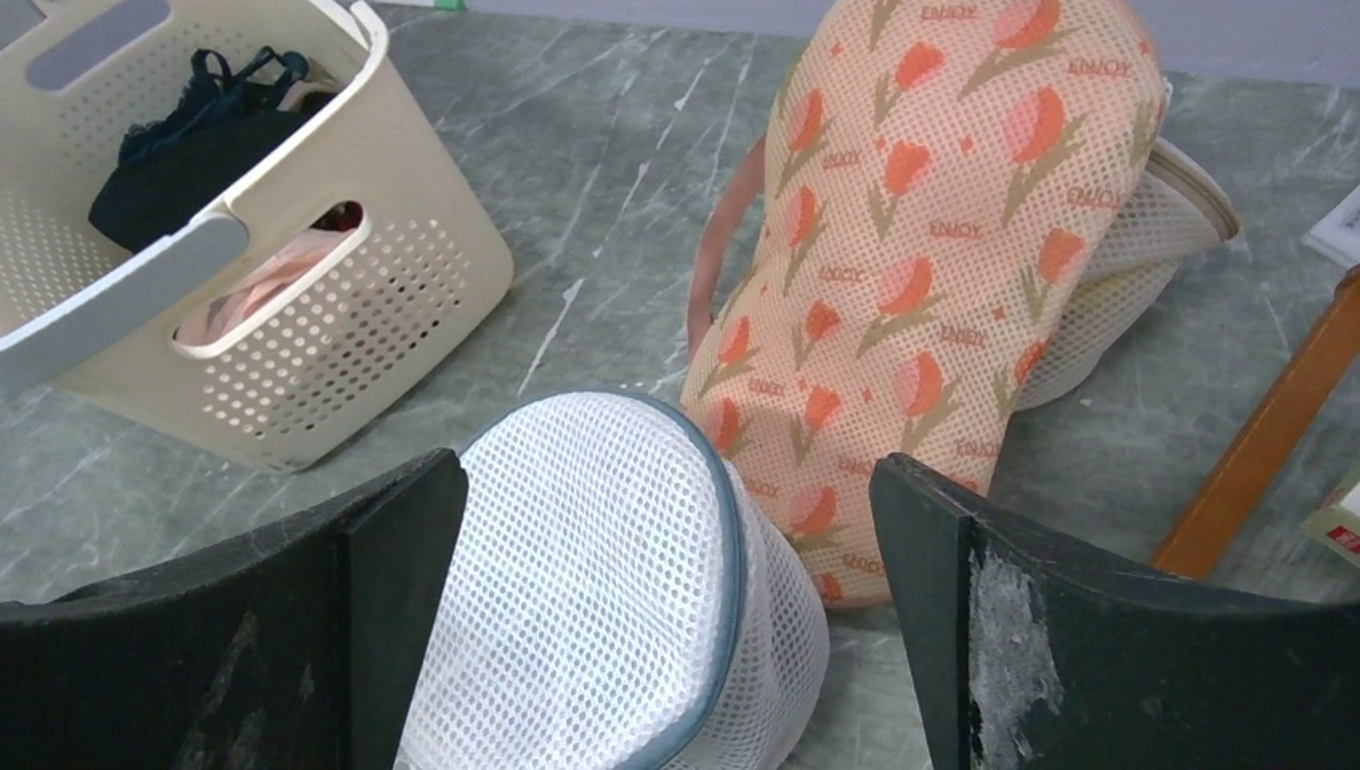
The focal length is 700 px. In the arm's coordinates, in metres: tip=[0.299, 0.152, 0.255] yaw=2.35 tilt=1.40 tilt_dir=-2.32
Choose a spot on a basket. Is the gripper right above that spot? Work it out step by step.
Basket: at (267, 393)
Going straight down, the gripper lands at: (747, 596)
Error right in the picture ≈ -0.286 m
Error up in the picture ≈ 0.138 m
Picture right, in the arm's axes = (cos(yaw), sin(yaw)) = (cos(2.35), sin(2.35)) = (-0.703, 0.711)
Picture up, in the arm's axes = (-sin(yaw), cos(yaw)) = (-0.711, -0.703)
Move = error right × picture right + error up × picture up = -0.286 × (-0.703, 0.711) + 0.138 × (-0.711, -0.703) = (0.103, -0.300) m
Goal = tip + move = (0.299, 0.152) + (0.103, -0.300) = (0.402, -0.148) m
Distance to move = √(0.103² + (-0.300)²) = 0.317 m
Lined up (within 0.02 m)? 0.317 ≥ 0.02, so no
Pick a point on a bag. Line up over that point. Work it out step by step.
Bag: at (956, 169)
Going straight down, the gripper lands at: (747, 596)
Error right in the picture ≈ 0.100 m
Error up in the picture ≈ 0.174 m
Picture right, in the arm's axes = (cos(yaw), sin(yaw)) = (cos(2.35), sin(2.35)) = (-0.703, 0.711)
Picture up, in the arm's axes = (-sin(yaw), cos(yaw)) = (-0.711, -0.703)
Move = error right × picture right + error up × picture up = 0.100 × (-0.703, 0.711) + 0.174 × (-0.711, -0.703) = (-0.194, -0.051) m
Goal = tip + move = (0.299, 0.152) + (-0.194, -0.051) = (0.105, 0.101) m
Distance to move = √((-0.194)² + (-0.051)²) = 0.201 m
Lined up to begin with (within 0.02 m)? 0.201 ≥ 0.02, so no
